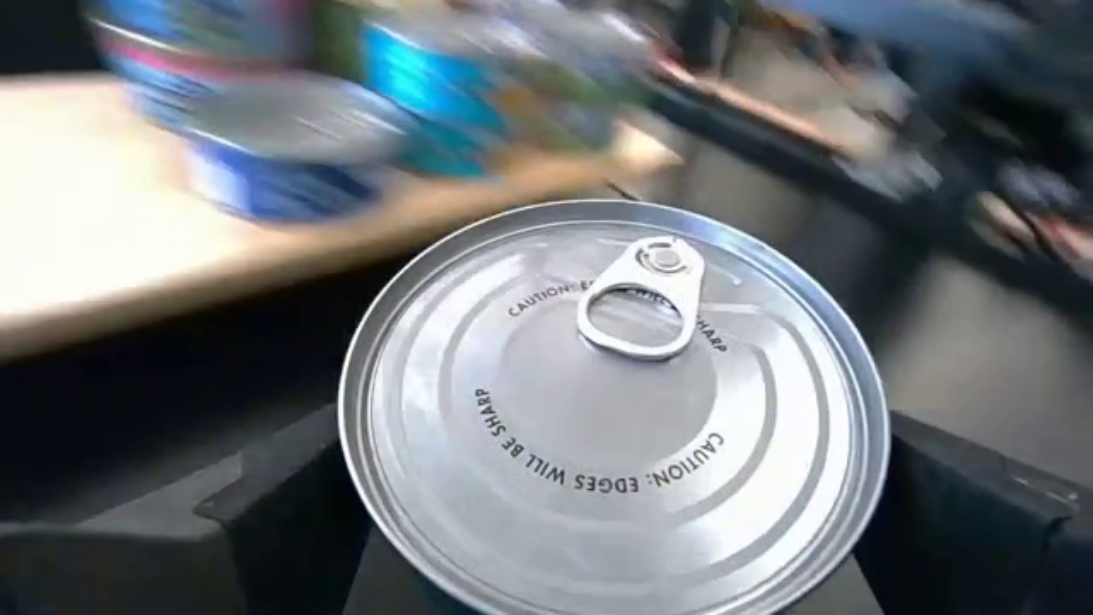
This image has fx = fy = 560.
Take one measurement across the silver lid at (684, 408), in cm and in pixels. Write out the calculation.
Actual size ≈ 7.9 cm
Endpoints: (340, 408), (883, 408)
Apparent size = 883 − 340 = 543 px
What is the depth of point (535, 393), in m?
0.081
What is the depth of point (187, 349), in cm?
21.9
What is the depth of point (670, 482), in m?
0.074
